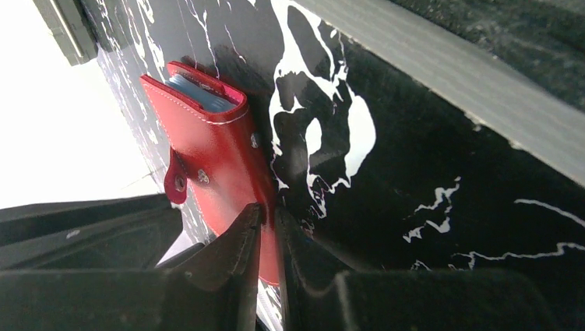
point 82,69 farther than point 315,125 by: 0.509 metres
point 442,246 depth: 0.076 metres
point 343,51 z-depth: 0.071 metres
